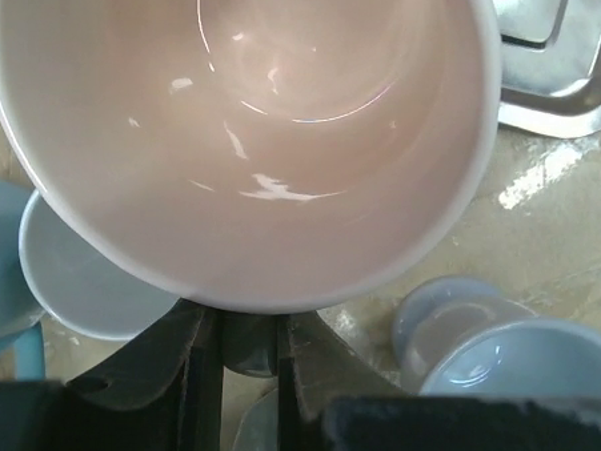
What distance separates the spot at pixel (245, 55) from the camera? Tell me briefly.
Close to 15.2cm.
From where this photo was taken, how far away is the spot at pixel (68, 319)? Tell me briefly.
18.6cm, roughly.
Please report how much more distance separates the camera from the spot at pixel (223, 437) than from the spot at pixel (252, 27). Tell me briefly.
13.6cm behind.
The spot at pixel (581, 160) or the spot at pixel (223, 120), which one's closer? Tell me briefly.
That's the spot at pixel (223, 120).
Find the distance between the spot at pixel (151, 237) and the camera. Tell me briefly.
Roughly 11.3cm.
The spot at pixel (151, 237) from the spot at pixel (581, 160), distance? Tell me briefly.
Straight line: 23.5cm.
